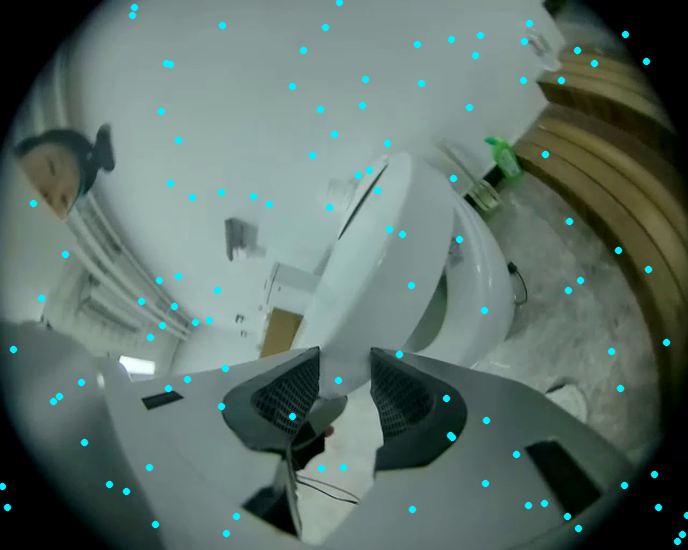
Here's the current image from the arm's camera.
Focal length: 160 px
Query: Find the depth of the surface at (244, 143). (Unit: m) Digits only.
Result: 0.48
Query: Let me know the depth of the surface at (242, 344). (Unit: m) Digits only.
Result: 3.24
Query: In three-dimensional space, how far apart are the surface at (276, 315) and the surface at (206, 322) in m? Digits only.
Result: 3.08
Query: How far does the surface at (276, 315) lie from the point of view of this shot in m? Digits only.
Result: 1.13
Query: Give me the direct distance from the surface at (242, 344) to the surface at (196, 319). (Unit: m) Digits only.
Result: 1.19
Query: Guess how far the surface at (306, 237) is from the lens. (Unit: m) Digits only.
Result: 0.87
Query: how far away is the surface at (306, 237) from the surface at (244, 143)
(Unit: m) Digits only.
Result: 0.54
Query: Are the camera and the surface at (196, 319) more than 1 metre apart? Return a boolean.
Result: True
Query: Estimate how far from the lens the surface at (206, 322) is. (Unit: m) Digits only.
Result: 2.81
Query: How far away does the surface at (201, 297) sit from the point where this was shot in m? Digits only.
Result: 1.69
